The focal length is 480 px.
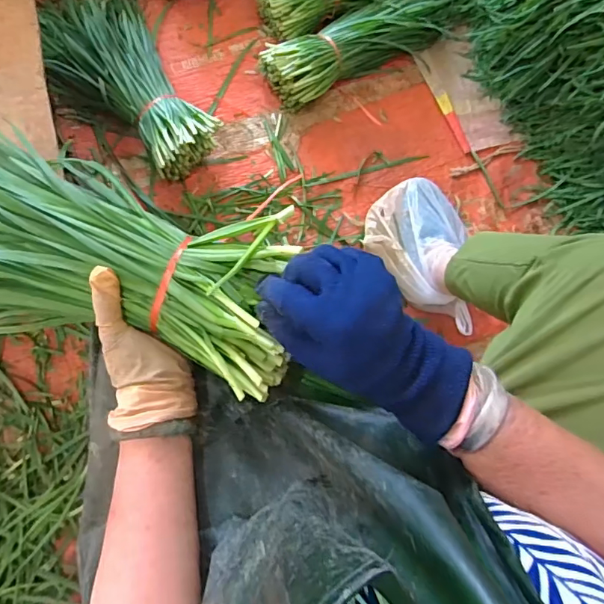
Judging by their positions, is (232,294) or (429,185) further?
(429,185)

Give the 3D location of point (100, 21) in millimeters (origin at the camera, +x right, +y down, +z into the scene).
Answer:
(-374, -521, 790)

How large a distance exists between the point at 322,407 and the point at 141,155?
642 mm

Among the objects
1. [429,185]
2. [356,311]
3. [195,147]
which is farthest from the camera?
[429,185]

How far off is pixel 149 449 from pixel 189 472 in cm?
3.8

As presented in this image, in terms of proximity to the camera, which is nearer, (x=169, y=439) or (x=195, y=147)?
(x=169, y=439)

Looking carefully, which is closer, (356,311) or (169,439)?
(356,311)

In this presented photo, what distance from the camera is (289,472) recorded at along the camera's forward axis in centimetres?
40.7

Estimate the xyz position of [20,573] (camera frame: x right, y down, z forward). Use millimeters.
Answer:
(-423, 400, 728)

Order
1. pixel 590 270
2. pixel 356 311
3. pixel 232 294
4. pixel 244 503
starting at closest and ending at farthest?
1. pixel 356 311
2. pixel 232 294
3. pixel 244 503
4. pixel 590 270

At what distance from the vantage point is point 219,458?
1.368ft

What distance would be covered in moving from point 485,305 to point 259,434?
15.22 inches

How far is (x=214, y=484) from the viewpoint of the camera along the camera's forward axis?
1.333 feet

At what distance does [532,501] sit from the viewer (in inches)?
13.39

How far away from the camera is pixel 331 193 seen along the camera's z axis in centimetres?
89.3

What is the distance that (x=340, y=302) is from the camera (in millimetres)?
313

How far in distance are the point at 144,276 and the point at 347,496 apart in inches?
8.43

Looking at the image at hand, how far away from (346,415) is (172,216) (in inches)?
21.60

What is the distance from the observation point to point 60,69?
81.1 cm

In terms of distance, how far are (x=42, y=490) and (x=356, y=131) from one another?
82.7 centimetres

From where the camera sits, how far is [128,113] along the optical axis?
798 millimetres

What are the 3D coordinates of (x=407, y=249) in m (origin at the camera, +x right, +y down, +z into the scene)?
(0.179, -0.098, 0.865)

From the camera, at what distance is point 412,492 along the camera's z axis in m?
0.294
